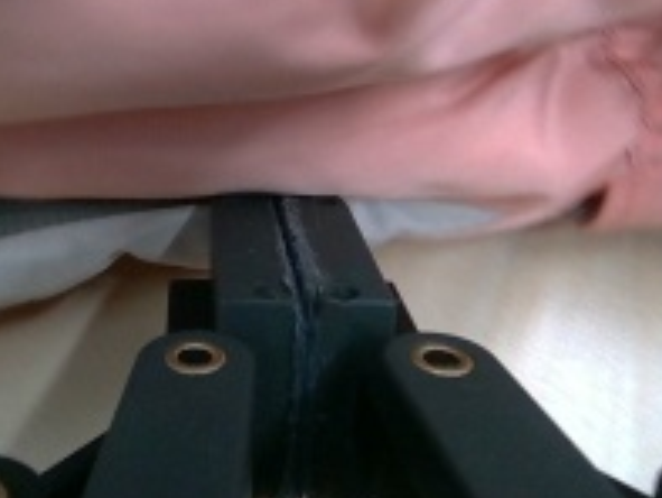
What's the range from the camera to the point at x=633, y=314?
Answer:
0.140 meters
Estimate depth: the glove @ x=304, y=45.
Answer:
0.087 meters
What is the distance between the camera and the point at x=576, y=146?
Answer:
0.108 meters
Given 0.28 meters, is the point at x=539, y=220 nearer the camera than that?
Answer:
Yes
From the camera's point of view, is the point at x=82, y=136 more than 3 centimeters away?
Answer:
Yes
